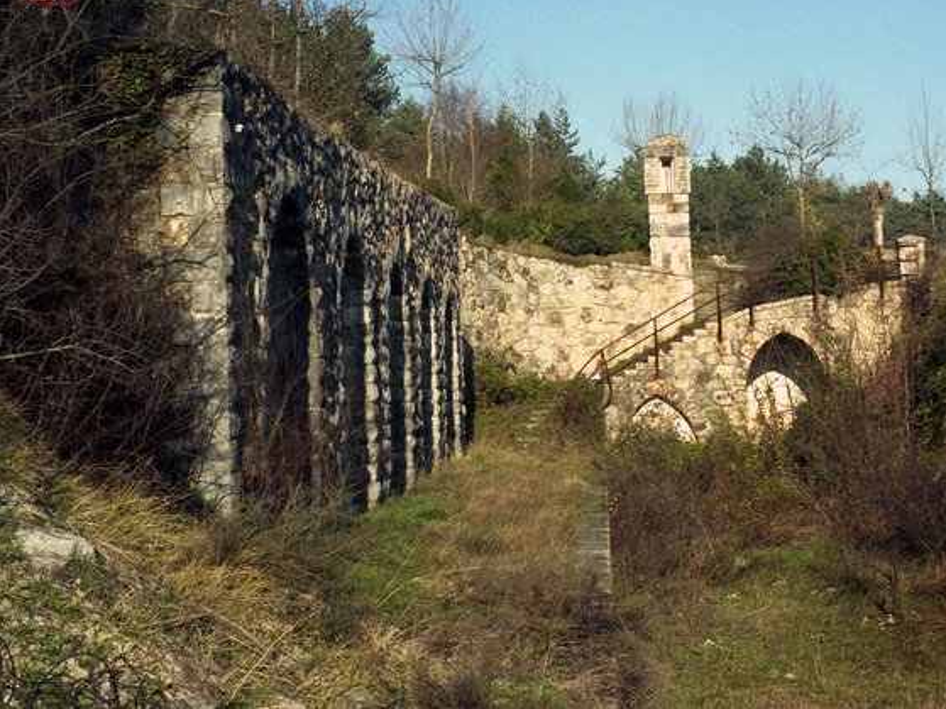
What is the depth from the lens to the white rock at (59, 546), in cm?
548.0
